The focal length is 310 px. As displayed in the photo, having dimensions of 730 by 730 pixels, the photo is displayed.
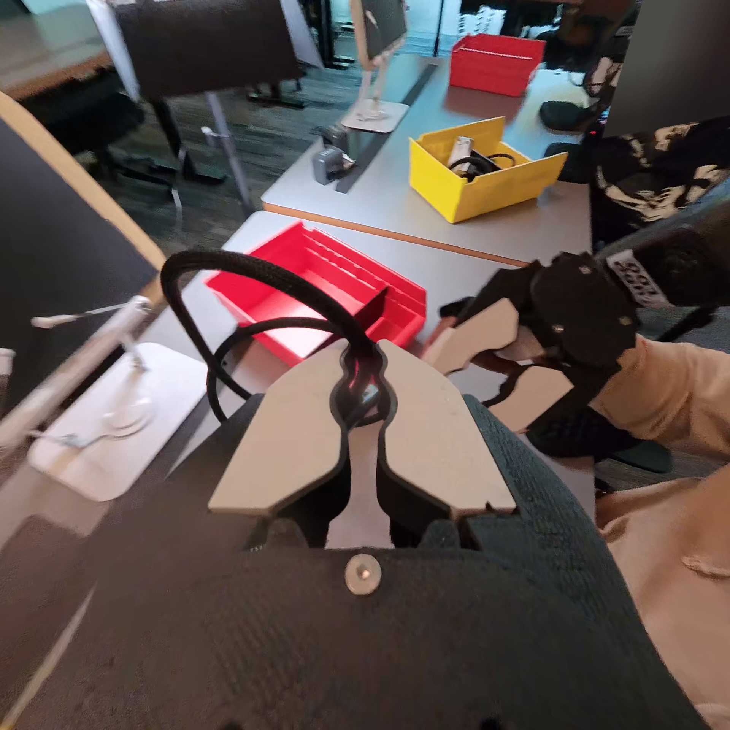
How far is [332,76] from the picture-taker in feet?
10.304

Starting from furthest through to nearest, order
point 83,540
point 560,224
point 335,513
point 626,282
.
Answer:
point 560,224
point 83,540
point 626,282
point 335,513

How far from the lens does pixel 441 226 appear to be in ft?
2.294

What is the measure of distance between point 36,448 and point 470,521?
24.55 inches

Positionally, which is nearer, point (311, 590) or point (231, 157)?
point (311, 590)

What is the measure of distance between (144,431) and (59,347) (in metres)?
0.179

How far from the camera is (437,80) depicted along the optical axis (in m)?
1.173

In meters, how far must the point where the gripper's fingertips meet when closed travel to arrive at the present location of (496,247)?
0.639

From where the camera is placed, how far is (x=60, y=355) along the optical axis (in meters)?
0.319

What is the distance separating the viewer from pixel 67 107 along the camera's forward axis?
47.79 inches

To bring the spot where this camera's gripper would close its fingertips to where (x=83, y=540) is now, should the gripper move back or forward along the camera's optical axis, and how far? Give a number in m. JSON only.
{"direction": "forward", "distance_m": 0.239}

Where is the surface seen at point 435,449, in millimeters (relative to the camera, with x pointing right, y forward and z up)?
(18, 77, -21)

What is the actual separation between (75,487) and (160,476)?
0.110 m

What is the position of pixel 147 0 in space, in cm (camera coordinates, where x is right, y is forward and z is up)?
(-20.3, 28.6, 34.0)

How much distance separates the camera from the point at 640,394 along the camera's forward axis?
0.345 meters

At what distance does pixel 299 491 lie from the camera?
0.219 feet

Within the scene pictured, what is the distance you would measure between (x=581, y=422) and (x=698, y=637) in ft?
0.759

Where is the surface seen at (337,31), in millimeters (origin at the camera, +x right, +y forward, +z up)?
(-340, 3774, 4106)

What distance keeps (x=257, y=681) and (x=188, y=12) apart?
1.614 feet

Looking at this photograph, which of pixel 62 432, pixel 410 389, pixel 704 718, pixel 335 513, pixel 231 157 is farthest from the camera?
pixel 231 157

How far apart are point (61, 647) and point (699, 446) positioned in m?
0.746

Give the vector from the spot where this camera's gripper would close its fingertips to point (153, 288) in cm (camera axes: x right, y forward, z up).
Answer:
(-27.2, 25.0, 8.9)

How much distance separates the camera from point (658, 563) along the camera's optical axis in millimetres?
335

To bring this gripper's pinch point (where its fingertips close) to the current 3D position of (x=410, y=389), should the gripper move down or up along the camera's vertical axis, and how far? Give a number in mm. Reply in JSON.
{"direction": "down", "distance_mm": 17}

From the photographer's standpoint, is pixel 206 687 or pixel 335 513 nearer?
pixel 206 687

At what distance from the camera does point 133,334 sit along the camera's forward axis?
2.226 ft

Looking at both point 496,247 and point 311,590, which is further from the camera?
point 496,247
